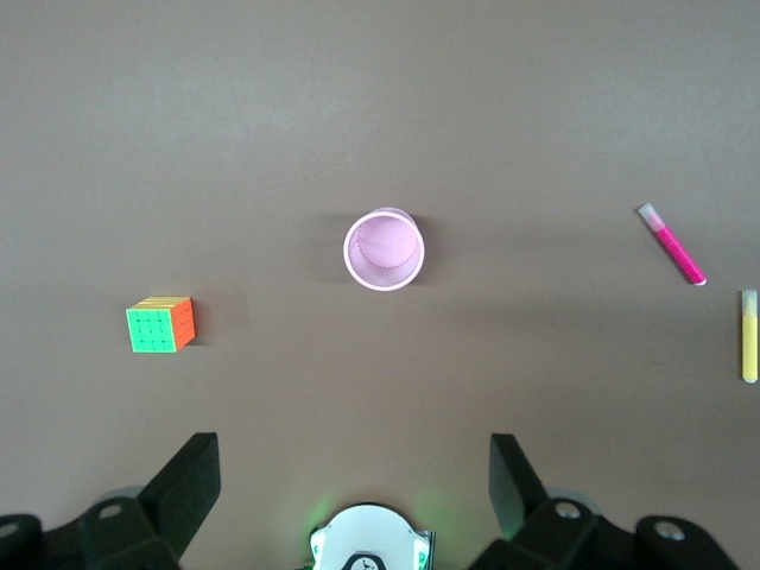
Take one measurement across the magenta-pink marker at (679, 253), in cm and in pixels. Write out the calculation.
Real size ~ 13.1 cm
Edge pixels: (643, 205), (702, 284)
Size in the image = sqrt((702 - 643)**2 + (284 - 205)**2) = 99 px
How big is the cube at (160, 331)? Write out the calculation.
Real size ~ 7.5 cm
Edge pixels: (160, 297), (160, 352)
Size in the image = 352 - 297 = 55 px
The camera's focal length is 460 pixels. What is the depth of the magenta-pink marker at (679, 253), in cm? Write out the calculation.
Distance from the camera = focal length * real size / size in the image = 460 * 13.1 / 99 = 60.9 cm
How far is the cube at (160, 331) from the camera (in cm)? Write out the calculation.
Distance from the camera = focal length * real size / size in the image = 460 * 7.5 / 55 = 62.7 cm
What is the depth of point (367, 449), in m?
0.686
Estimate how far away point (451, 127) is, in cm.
56.8
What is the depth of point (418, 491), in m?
0.700
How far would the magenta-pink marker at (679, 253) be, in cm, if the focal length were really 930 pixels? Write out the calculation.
Distance from the camera = focal length * real size / size in the image = 930 * 13.1 / 99 = 123.1 cm
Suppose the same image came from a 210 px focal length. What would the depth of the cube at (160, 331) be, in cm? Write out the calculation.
Distance from the camera = focal length * real size / size in the image = 210 * 7.5 / 55 = 28.6 cm
